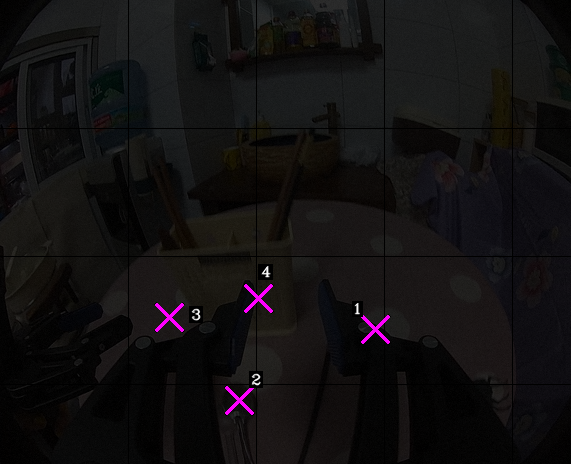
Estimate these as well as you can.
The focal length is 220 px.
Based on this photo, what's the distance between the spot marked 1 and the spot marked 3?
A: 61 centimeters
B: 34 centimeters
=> B: 34 centimeters
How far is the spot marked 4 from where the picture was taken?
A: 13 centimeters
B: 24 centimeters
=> B: 24 centimeters
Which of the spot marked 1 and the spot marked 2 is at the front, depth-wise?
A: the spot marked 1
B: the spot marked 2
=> A: the spot marked 1
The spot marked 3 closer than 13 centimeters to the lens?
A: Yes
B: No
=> B: No
